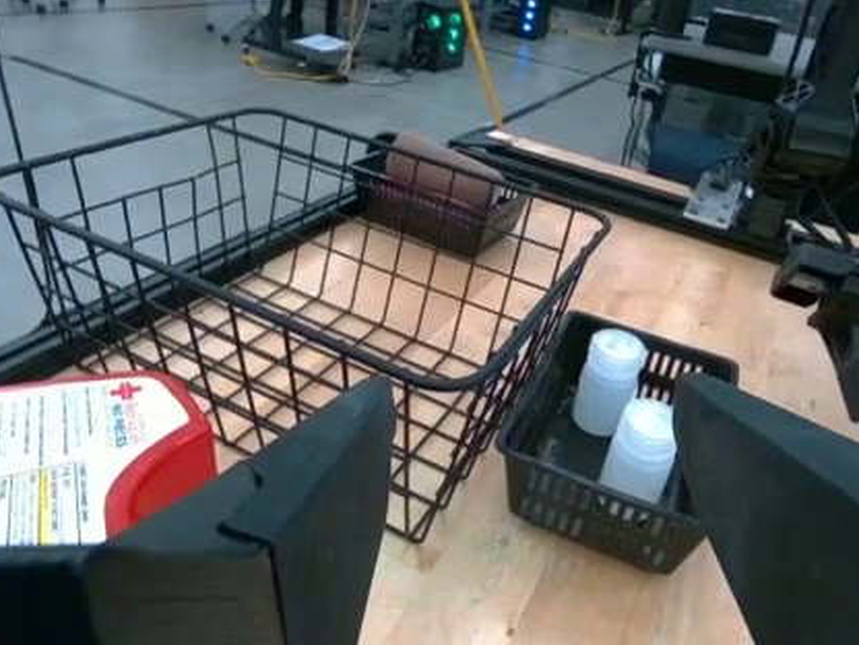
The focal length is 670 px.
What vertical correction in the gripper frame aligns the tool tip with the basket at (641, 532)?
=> 16.8 cm down
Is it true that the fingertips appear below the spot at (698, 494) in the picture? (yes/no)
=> no
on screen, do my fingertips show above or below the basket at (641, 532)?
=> above
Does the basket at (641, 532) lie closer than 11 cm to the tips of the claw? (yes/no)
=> no
